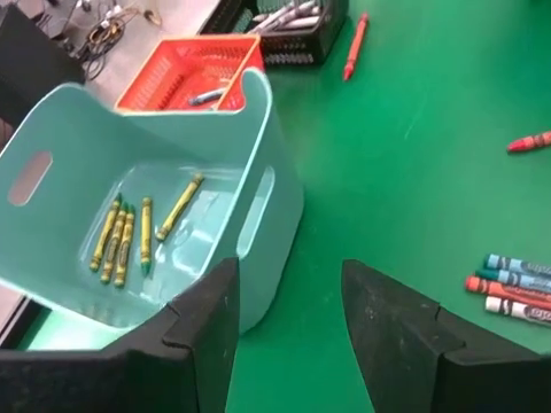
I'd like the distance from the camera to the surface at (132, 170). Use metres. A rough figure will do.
around 0.43 m
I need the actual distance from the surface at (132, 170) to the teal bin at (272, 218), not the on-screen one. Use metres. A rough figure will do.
around 0.24 m
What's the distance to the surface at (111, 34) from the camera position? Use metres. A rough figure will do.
around 2.59 m
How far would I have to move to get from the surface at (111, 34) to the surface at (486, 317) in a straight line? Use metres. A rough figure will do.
around 2.98 m
